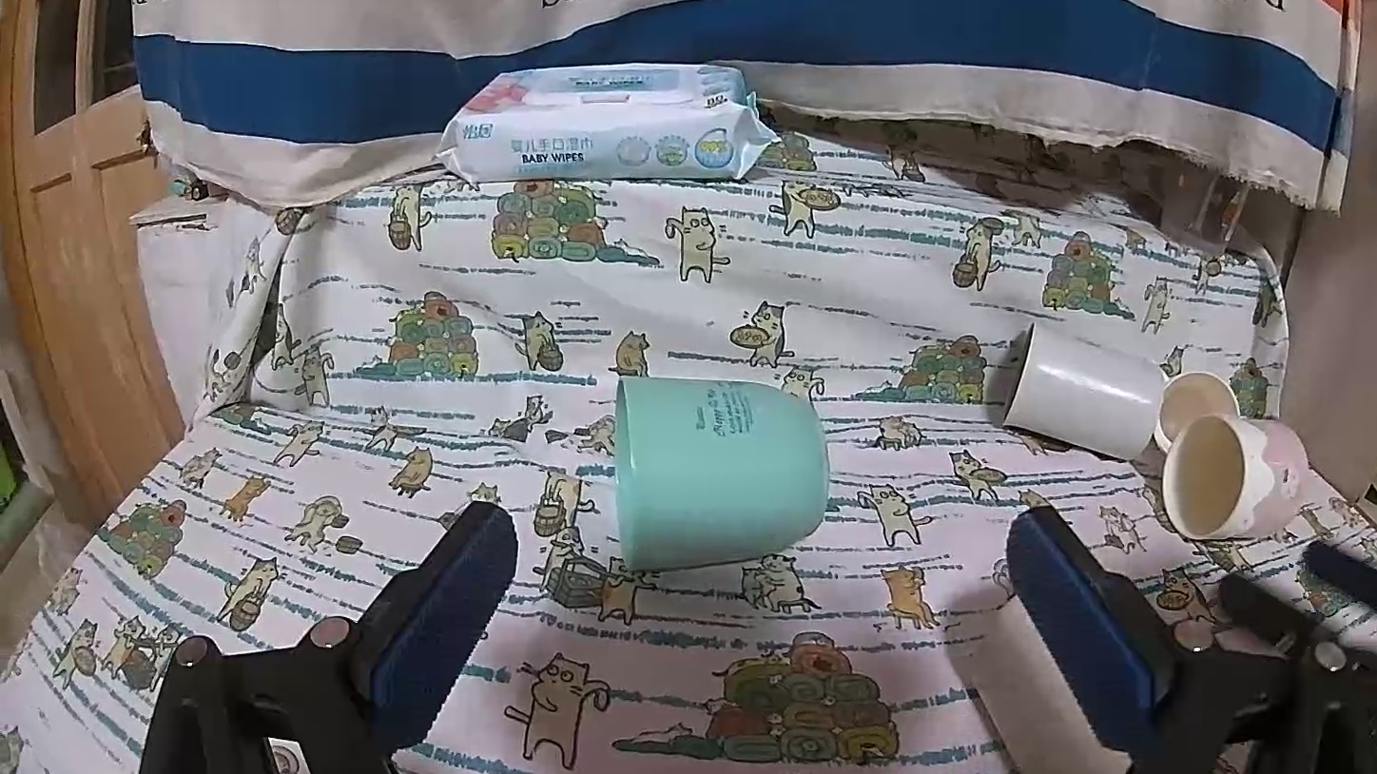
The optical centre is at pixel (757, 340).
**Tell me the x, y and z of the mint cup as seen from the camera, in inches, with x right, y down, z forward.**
(-0.6, 2.0, 9.3)

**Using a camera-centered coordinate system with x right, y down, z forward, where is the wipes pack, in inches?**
(-3.5, -5.2, 13.1)

